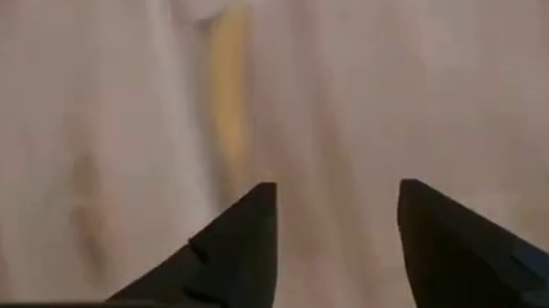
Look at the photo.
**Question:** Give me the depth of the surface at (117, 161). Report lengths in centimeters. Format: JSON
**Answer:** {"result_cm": 19.2}

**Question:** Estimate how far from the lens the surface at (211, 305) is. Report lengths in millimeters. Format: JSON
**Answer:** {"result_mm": 58}

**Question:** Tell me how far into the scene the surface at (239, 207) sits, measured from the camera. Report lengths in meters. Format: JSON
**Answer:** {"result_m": 0.091}

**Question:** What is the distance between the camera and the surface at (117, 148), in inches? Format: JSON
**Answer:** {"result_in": 7.5}

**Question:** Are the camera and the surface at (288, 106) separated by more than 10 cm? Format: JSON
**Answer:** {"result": true}

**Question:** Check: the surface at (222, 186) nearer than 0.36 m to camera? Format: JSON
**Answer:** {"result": true}

